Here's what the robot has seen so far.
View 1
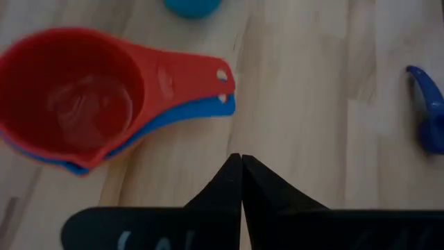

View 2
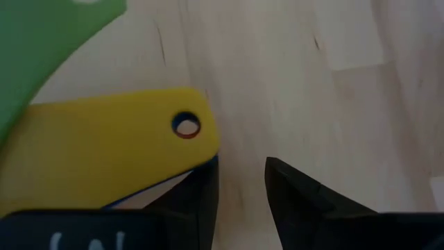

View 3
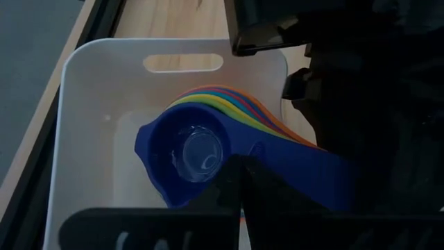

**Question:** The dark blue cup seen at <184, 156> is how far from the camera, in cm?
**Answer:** 13.7 cm.

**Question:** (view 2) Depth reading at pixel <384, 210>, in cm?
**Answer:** 13.3 cm.

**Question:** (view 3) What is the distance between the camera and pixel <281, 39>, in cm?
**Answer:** 10.3 cm.

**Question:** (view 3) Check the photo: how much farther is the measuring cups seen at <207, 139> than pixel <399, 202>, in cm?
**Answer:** 4.8 cm.

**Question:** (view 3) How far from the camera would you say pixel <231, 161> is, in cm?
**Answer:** 9.6 cm.

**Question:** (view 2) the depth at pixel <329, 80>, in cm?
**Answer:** 14.1 cm.

